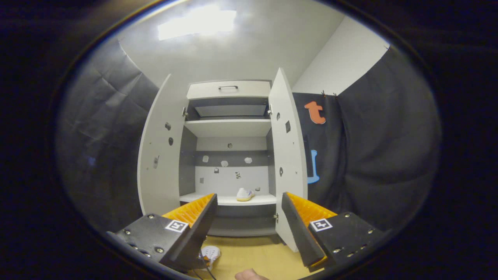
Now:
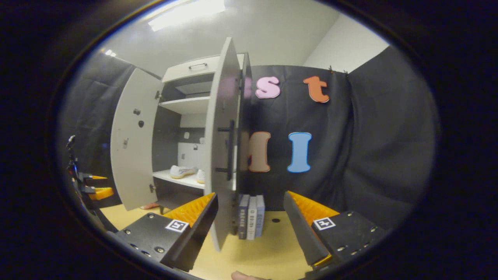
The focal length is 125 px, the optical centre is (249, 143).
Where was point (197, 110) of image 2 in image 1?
[220, 133]
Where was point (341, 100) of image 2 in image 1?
[334, 119]
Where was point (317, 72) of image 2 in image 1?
[313, 98]
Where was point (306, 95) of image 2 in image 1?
[308, 119]
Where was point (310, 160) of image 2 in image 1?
[318, 172]
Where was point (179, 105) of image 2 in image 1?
[204, 126]
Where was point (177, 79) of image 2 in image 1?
[205, 98]
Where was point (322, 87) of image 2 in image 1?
[319, 110]
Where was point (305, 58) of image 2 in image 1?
[293, 83]
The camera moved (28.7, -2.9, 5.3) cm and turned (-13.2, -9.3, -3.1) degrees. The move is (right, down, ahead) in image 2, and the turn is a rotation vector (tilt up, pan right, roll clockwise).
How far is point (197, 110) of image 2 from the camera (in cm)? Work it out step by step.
Match in image 1: (220, 133)
Lens distortion: too large to triangulate
Depth: about 73.2 cm
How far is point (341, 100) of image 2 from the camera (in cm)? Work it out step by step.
Match in image 1: (334, 119)
Lens distortion: too large to triangulate
Depth: about 73.4 cm
